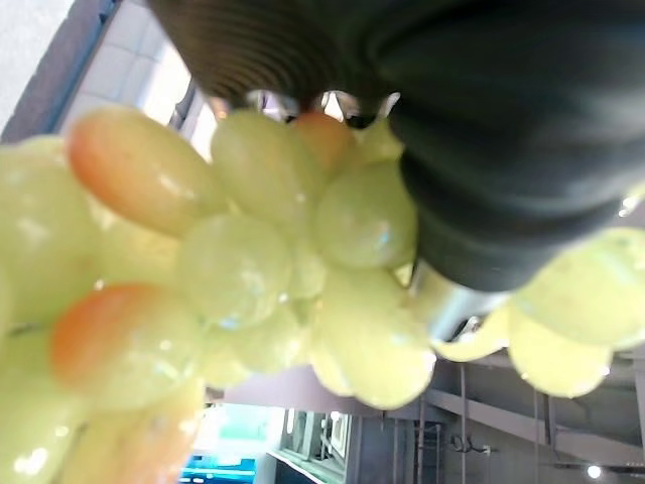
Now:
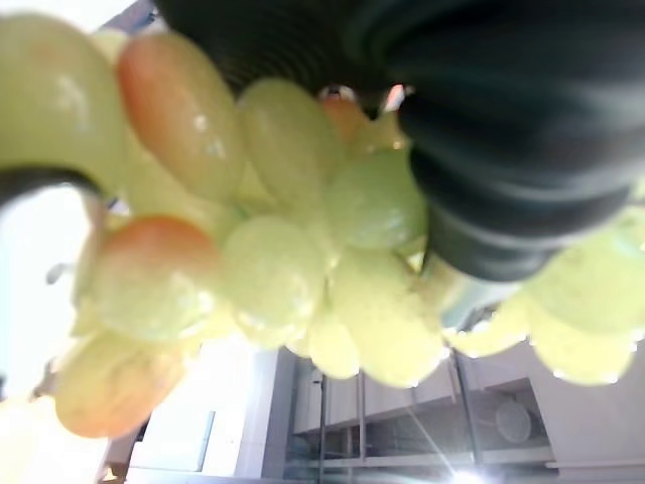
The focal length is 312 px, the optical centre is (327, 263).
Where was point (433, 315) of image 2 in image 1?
moved
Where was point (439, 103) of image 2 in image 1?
on the gripper
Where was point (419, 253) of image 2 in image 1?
moved
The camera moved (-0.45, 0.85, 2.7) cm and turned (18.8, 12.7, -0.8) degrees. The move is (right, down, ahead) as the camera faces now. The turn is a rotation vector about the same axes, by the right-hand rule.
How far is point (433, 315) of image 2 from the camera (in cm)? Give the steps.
Match in image 1: it moved, so can't triangulate
Depth by eye ≈ 7.9 cm
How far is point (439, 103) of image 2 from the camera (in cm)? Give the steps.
Match in image 1: it moves with the camera, so can't triangulate
Depth by eye ≈ 5.3 cm
